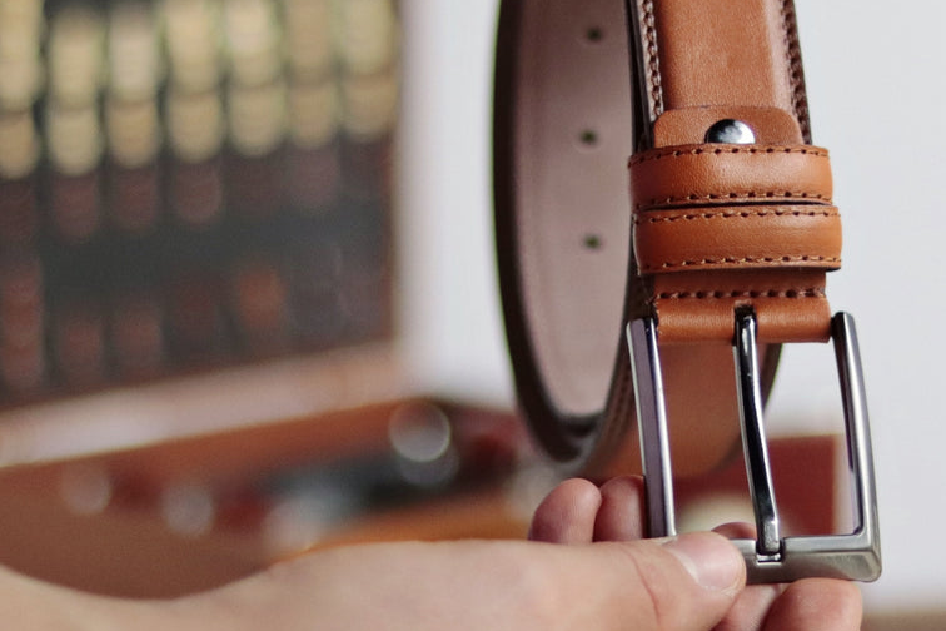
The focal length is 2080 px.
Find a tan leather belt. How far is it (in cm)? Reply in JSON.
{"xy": [666, 184], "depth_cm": 34.9}
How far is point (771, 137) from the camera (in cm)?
36.0
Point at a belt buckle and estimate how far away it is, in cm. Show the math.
Pixel: (756, 452)
Edge pixels: (628, 324), (880, 571)
Apparent size = √((880 − 628)² + (571 − 324)²) = 353 px
True size ≈ 5.7 cm
Distance from the camera = focal length × true size ÷ apparent size = 2080 × 5.7 ÷ 353 = 33.6 cm
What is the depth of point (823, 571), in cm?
33.5
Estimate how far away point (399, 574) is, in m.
0.298
